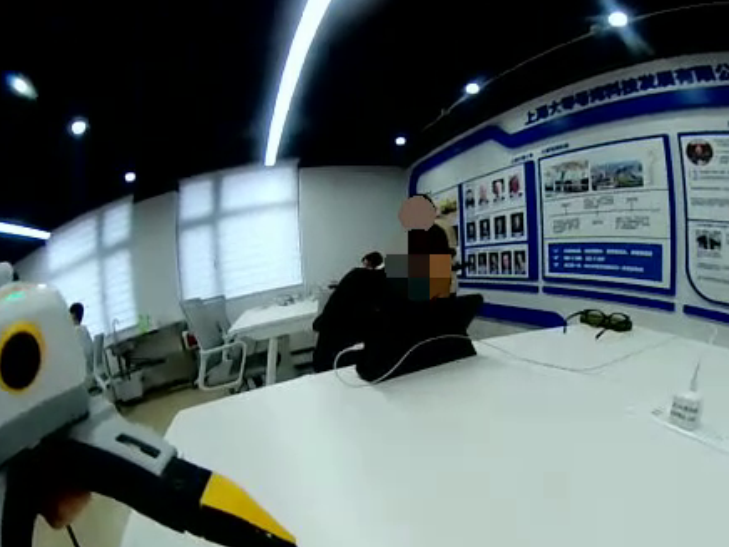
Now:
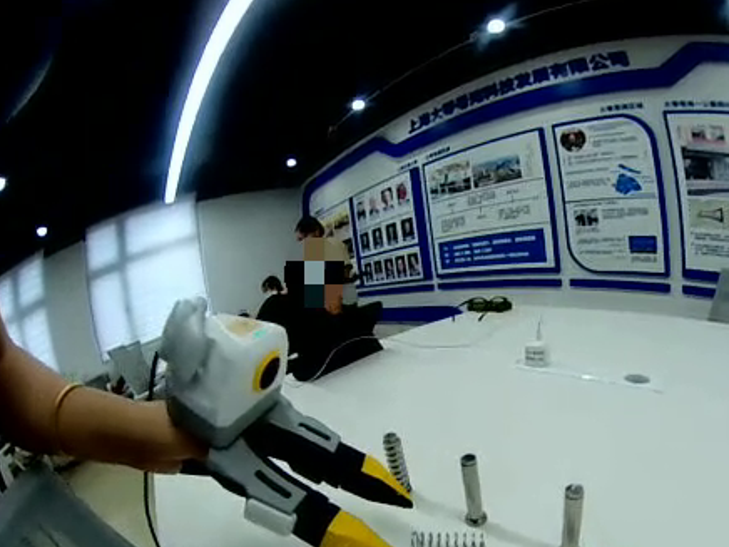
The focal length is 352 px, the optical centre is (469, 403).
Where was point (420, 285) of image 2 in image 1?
[524, 285]
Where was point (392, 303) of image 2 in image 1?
[493, 299]
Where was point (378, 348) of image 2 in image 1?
[470, 353]
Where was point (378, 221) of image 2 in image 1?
[487, 212]
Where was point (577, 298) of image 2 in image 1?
[692, 328]
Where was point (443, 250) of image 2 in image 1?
[553, 251]
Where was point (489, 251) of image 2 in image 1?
[601, 260]
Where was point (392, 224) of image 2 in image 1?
[501, 217]
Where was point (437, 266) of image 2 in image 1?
[544, 268]
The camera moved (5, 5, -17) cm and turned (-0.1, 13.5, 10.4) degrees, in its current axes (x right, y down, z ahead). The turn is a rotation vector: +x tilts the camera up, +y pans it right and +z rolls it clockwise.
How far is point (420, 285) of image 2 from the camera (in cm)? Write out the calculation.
Same point in image 1: (524, 285)
Lens distortion: small
Corrected for the turn = (524, 285) rotated by (0.1, -13.5, -10.4) degrees = (419, 284)
Disparity in x = 419 - 420 = -1 px, too small to triangulate
Estimated depth: about 316.5 cm
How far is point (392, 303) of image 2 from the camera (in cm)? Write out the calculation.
Same point in image 1: (493, 299)
Lens distortion: small
Corrected for the turn = (493, 299) rotated by (0.1, -13.5, -10.4) degrees = (390, 301)
Disparity in x = 390 - 392 = -2 px, too small to triangulate
Estimated depth: about 354.6 cm
